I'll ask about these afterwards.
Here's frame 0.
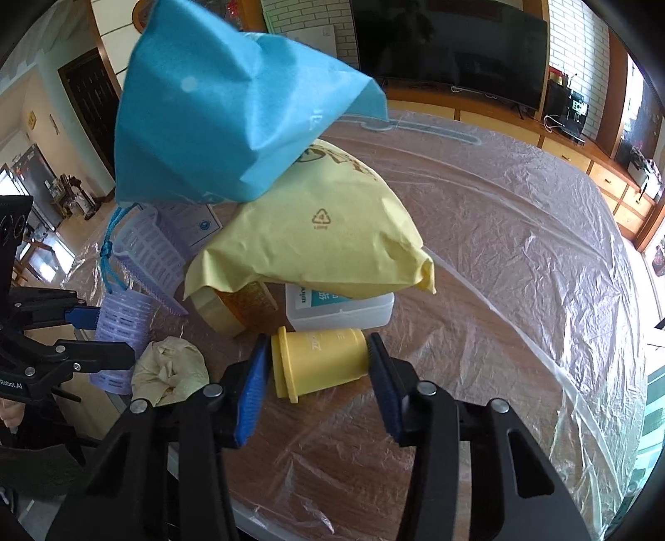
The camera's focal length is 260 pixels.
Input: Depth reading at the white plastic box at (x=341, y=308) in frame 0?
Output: 10.9 centimeters
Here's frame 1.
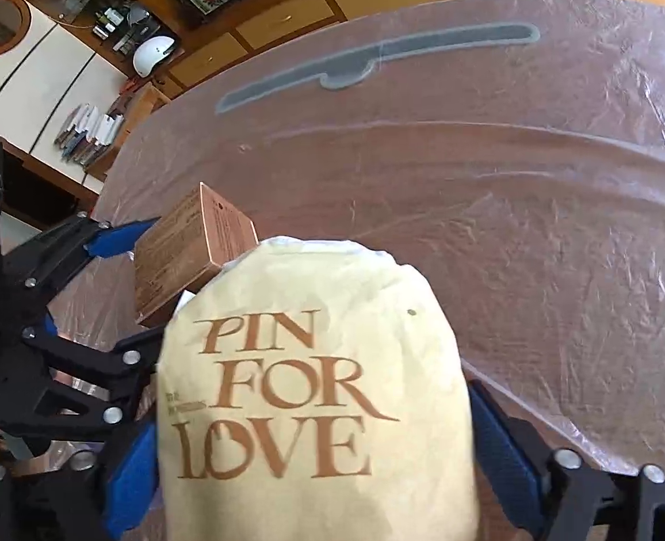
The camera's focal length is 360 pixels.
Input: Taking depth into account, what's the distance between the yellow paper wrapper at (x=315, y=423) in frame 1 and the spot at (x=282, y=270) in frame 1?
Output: 4.7 centimeters
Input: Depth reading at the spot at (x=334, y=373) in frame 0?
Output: 10.1 centimeters
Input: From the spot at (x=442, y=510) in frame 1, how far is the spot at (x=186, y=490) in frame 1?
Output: 6.6 centimeters
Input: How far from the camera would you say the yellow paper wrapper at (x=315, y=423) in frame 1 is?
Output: 7.8 centimeters
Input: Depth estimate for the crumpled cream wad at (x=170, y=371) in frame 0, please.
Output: 11.1 centimeters
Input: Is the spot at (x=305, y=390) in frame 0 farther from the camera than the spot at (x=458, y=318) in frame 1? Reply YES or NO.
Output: NO
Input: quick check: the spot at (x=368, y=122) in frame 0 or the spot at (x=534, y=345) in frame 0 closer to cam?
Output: the spot at (x=534, y=345) in frame 0
